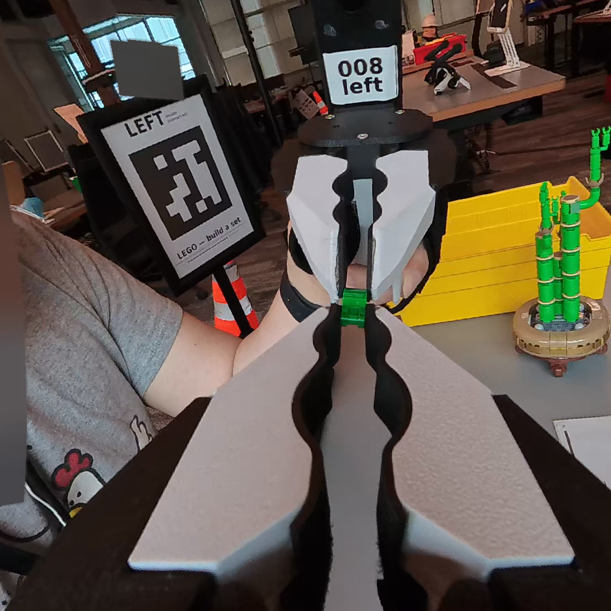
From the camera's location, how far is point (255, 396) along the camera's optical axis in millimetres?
96

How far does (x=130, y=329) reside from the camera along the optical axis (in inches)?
17.45

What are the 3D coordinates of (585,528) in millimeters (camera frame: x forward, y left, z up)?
(60, -43, -34)

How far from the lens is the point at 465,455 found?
7.5 centimetres

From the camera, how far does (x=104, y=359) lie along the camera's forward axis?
0.42m

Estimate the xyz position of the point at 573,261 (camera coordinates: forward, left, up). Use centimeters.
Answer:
(41.7, -26.8, 4.2)

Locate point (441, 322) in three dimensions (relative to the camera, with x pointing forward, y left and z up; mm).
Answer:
(620, -199, -27)

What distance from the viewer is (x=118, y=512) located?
0.07 meters

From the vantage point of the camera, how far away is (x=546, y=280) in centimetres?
43.9

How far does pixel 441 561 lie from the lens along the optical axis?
0.202ft

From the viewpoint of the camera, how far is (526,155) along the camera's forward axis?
11.246ft

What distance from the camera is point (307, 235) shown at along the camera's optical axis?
0.18 meters
